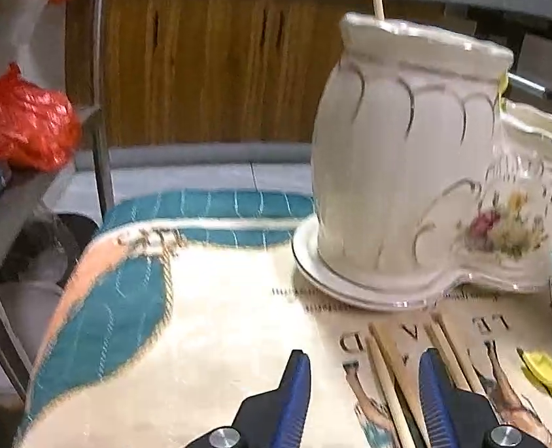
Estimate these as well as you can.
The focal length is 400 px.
Operator: Depth estimate for the point at (372, 303), please. Answer in centimeters.
Robot: 20 centimeters.
Operator: Say whether the point at (139, 290) sits closer to the lens than the point at (399, 4) does.
Robot: Yes.
Operator: camera to the point at (484, 386) distance pls
Answer in centimeters.
Robot: 17 centimeters.
Operator: hey which is further back, the point at (334, 279) or the point at (529, 71)
Robot: The point at (529, 71).
Operator: What is the depth value of the point at (313, 71)? Answer in centimeters.
Robot: 150 centimeters.
